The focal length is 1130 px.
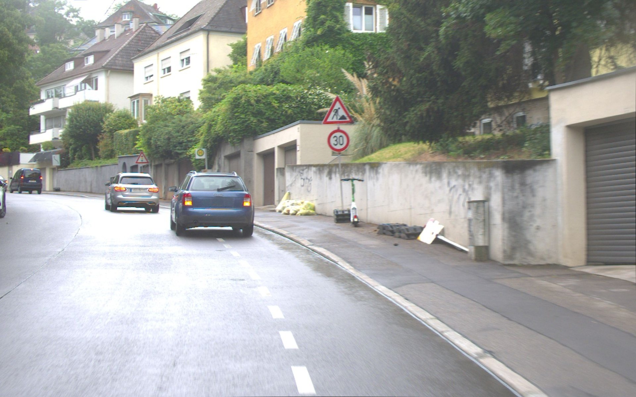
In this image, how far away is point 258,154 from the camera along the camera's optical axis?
47.3 m

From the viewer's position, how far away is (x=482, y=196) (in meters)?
19.0

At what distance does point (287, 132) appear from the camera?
4386 cm

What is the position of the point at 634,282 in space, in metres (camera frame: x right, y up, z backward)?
(4.04, -1.11, -14.42)

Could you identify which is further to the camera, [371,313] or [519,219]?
[519,219]

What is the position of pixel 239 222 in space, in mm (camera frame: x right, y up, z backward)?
(-1654, -593, -24508)

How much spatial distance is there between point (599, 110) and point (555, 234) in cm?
203

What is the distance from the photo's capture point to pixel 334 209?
1313 inches

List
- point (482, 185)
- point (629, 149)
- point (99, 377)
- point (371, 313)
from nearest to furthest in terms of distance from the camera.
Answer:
point (99, 377)
point (371, 313)
point (629, 149)
point (482, 185)

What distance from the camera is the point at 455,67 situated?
77.2ft

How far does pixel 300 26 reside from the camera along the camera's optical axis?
194 ft

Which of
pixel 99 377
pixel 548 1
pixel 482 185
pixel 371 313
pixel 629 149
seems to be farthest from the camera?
pixel 548 1

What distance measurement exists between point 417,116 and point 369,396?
16.2 metres

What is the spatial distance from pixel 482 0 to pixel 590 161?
437 cm

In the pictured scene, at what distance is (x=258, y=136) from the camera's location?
47.3m

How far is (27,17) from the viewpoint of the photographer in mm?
35337

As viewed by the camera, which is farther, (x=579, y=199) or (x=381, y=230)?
(x=381, y=230)

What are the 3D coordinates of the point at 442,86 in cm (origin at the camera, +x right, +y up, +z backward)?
(270, 229, -2420)

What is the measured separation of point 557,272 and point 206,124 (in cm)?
4167

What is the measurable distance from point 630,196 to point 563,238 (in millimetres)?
1411

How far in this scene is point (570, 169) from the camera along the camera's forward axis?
1714 centimetres

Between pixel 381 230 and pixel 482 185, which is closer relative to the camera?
pixel 482 185

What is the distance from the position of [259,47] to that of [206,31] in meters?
13.9
